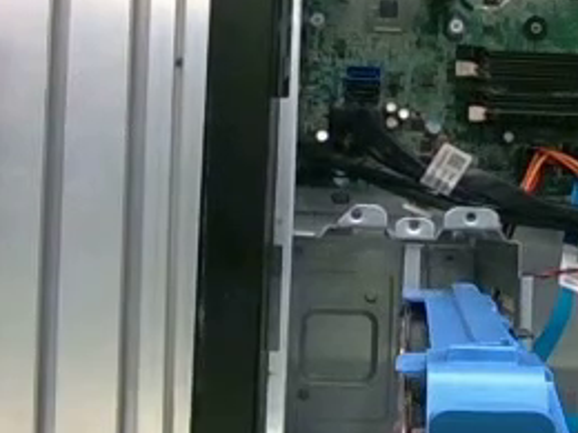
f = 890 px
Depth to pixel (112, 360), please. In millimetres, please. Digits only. 451
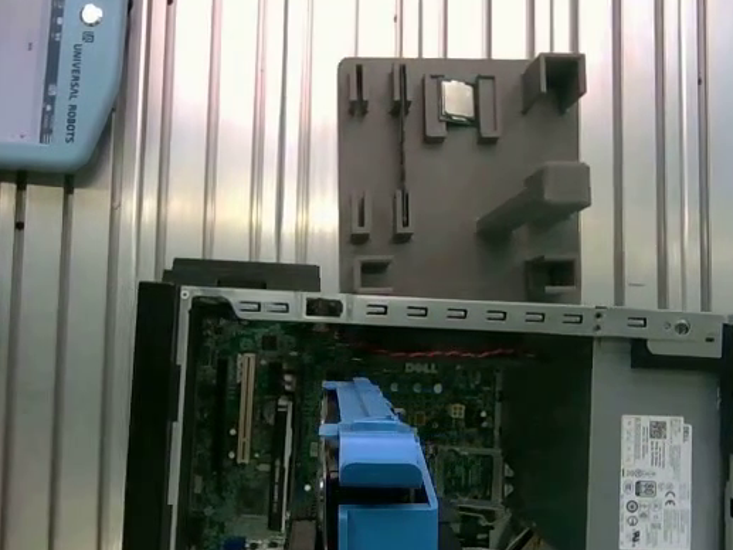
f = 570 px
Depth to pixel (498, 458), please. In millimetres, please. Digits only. 445
